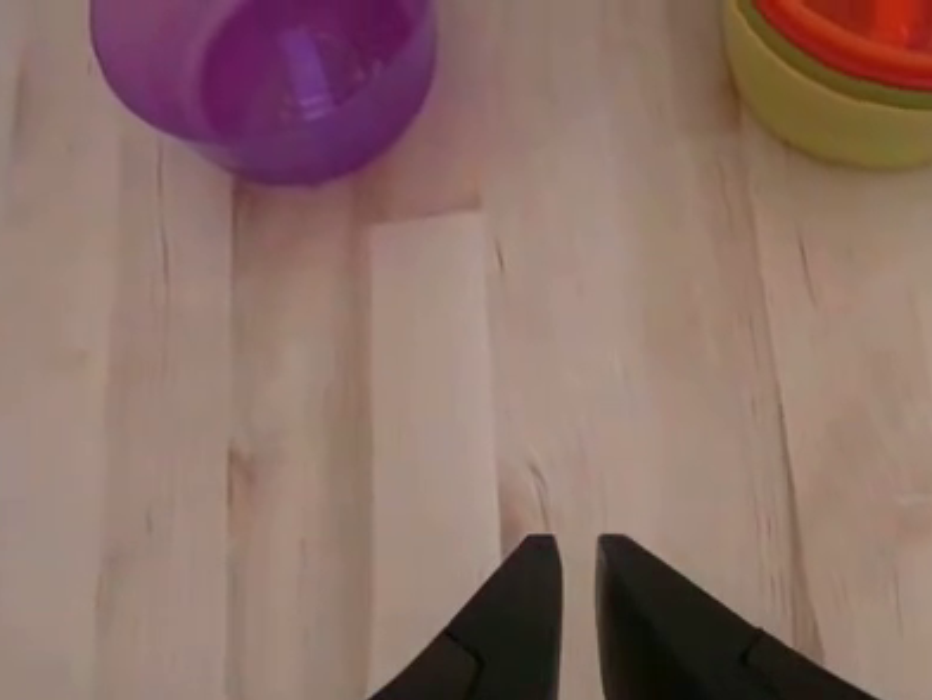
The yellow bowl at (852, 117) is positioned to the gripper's right.
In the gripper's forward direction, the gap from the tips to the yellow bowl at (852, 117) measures 15cm.
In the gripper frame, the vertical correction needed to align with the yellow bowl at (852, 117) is 6cm up.
